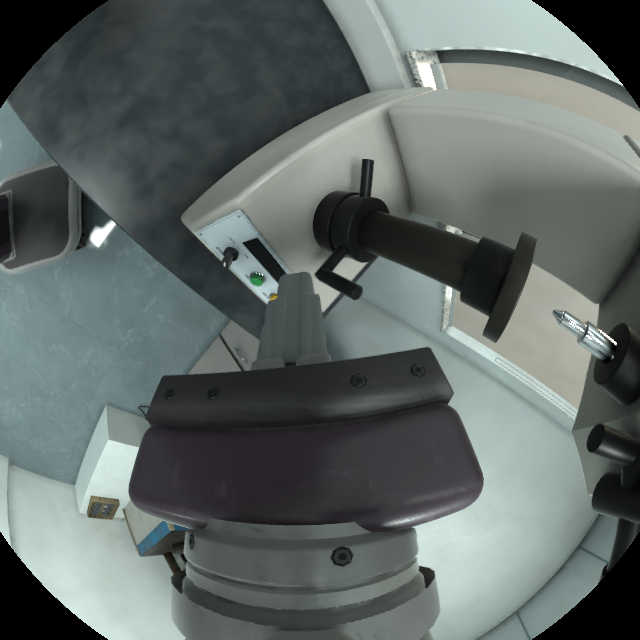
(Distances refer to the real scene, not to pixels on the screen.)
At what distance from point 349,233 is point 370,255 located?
5.5 cm

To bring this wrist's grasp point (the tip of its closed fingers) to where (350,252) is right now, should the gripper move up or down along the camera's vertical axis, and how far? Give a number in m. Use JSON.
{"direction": "up", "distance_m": 0.059}

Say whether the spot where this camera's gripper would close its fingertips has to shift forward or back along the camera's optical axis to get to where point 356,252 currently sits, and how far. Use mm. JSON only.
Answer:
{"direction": "forward", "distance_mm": 111}

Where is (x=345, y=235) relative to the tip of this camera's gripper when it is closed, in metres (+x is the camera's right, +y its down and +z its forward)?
(0.042, -0.075, 0.091)

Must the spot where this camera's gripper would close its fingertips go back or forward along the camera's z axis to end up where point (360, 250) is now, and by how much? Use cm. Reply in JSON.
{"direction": "forward", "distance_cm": 11.4}

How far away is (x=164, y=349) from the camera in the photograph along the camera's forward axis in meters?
1.183

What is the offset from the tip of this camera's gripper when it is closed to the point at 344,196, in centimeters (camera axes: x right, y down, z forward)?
(4.3, -12.8, 9.5)

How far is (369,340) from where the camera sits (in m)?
1.713

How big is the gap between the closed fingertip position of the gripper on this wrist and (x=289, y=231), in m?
0.139

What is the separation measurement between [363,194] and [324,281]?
0.373 feet

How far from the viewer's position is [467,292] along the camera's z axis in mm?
168

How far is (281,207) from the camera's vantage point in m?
0.236

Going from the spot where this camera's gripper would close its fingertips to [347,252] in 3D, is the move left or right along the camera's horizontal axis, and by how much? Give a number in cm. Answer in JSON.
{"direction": "right", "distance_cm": 4.6}

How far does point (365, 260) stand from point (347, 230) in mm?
56

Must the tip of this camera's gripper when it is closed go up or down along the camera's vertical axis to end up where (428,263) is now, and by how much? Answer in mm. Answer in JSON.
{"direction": "up", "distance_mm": 34}

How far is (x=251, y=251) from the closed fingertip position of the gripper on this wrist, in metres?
0.143

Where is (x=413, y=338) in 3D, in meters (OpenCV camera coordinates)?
(0.674, 0.133, 1.570)

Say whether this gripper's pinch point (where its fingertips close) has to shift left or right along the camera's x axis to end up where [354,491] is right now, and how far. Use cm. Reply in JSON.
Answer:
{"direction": "right", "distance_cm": 2.1}

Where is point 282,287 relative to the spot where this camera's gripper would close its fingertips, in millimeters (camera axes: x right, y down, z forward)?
(-7, 1, -23)

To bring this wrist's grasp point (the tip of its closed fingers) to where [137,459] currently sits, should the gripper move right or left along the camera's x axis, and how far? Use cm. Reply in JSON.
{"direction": "left", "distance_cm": 3.8}
